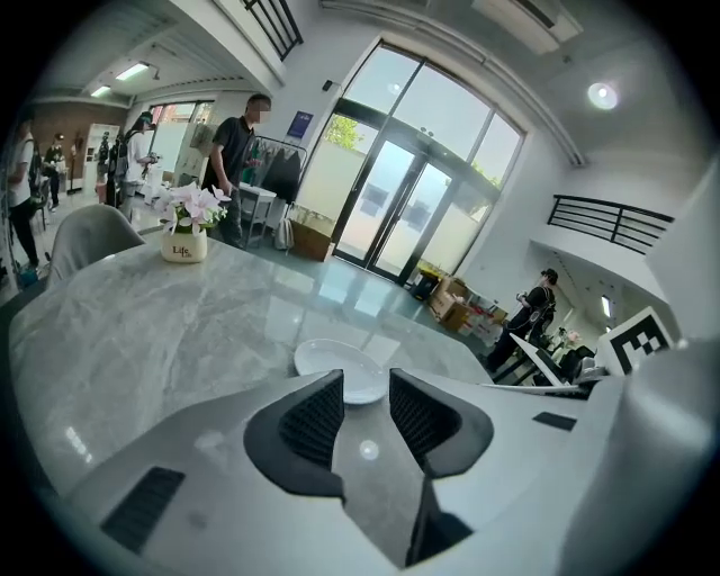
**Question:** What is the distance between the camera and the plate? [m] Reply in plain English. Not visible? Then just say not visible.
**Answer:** It's about 0.33 m away.

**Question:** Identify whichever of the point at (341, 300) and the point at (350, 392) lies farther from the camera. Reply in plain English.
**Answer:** The point at (341, 300) lies farther out.

